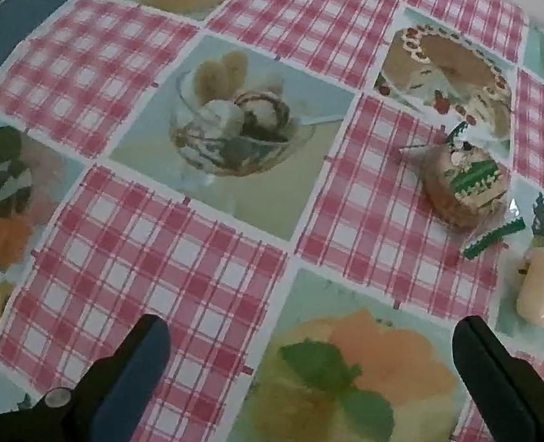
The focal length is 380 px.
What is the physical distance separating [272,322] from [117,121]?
0.483ft

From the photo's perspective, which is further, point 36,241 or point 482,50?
point 482,50

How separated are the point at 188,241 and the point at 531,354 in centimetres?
21.5

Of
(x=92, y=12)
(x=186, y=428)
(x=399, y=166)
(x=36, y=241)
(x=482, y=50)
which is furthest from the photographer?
(x=482, y=50)

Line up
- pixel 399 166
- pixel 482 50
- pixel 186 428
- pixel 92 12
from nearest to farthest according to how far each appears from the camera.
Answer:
pixel 186 428, pixel 399 166, pixel 92 12, pixel 482 50

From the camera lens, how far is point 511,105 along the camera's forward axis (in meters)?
0.258

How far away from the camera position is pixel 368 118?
232 millimetres

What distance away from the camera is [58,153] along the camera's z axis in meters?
0.199

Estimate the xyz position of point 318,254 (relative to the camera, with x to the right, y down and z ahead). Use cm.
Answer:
(2.4, 1.8, 19.5)

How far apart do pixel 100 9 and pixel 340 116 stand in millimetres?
210

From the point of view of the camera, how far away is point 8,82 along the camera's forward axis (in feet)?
0.701

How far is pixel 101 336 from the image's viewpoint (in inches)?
6.57

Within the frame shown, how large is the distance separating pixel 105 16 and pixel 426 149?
0.847ft

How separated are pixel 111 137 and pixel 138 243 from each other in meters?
0.069

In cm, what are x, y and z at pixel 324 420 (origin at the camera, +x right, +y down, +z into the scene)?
(2.3, 9.6, 16.4)

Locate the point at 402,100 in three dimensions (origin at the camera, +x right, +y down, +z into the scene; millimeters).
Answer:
(89, -83, 242)

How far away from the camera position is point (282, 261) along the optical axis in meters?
0.192

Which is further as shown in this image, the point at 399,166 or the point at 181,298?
the point at 399,166

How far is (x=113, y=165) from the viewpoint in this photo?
200 mm

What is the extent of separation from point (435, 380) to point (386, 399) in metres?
0.030

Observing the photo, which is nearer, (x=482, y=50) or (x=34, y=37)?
(x=34, y=37)

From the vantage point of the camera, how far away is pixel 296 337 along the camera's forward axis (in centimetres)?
17.8

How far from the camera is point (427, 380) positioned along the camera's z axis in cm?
17.5
